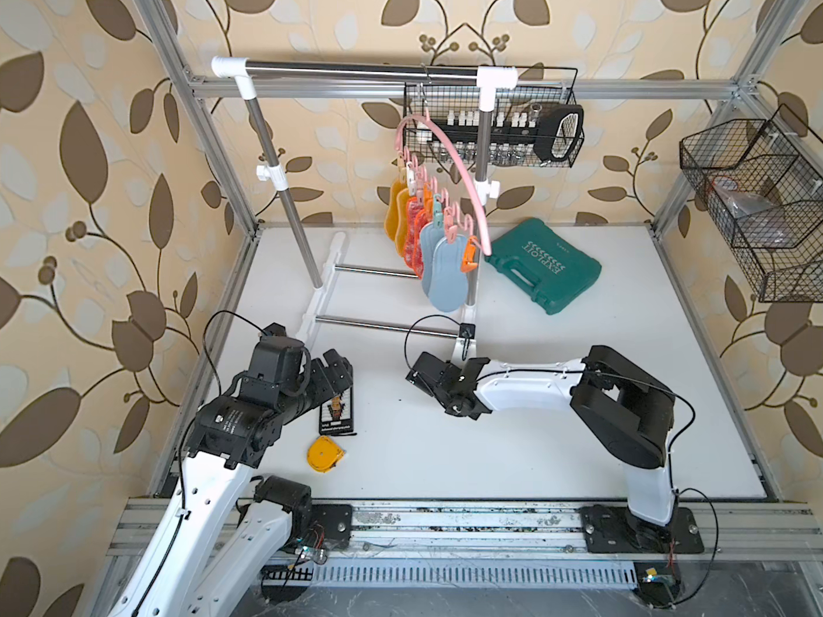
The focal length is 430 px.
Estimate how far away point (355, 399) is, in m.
0.913
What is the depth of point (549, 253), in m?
1.094
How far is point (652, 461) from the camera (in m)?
0.486
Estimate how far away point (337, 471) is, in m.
0.827
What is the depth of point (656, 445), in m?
0.483
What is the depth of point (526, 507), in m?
0.780
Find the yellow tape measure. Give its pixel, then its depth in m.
(323, 455), 0.824 m
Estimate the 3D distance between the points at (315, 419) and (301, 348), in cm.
36.5
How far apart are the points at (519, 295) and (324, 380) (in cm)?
57.9
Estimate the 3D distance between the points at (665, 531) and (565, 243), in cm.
67.3
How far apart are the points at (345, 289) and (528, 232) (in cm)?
50.9
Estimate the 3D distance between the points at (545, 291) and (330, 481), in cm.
62.5
